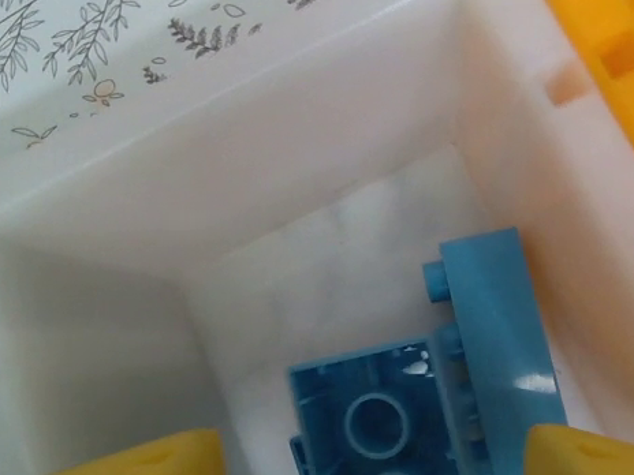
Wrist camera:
Query: The spot at pixel [252, 444] closer than the spot at pixel [137, 184]? Return a boolean.
Result: False
Query: Estimate the true distance between the spot at pixel [241, 358] and the spot at pixel [252, 444]. Report lengths in mm.
Result: 26
Query: For this image, determine the depth of the spot at pixel [433, 111]. Report lengths in mm.
Result: 132
Query: What is the distance between the camera and the spot at pixel [540, 152], in mm?
Result: 92
Query: Need the closer of the spot at pixel [100, 55] and the spot at pixel [514, 430] to the camera.
Result: spot at pixel [514, 430]
